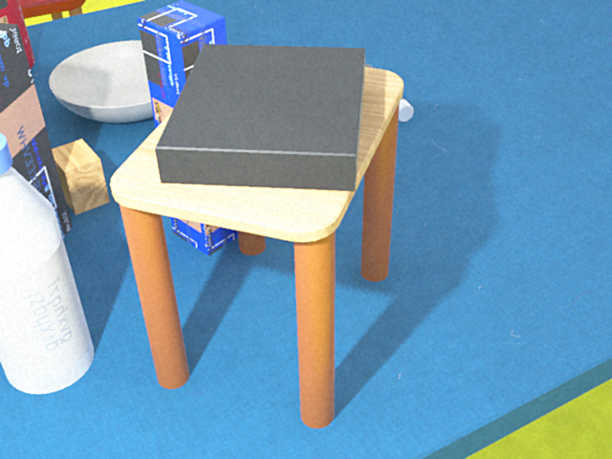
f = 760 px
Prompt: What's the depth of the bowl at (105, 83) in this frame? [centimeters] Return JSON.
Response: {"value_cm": 79.9}

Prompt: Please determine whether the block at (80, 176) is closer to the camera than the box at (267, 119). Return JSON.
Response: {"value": false}

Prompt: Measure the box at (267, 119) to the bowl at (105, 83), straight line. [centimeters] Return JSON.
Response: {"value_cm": 45.7}

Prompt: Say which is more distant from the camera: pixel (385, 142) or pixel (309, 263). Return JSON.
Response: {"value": "pixel (385, 142)"}

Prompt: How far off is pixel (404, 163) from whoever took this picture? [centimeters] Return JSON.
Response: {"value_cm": 68.4}

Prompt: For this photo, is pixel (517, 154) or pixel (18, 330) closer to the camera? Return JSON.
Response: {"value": "pixel (18, 330)"}

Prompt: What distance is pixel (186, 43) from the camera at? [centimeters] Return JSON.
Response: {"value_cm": 48.1}

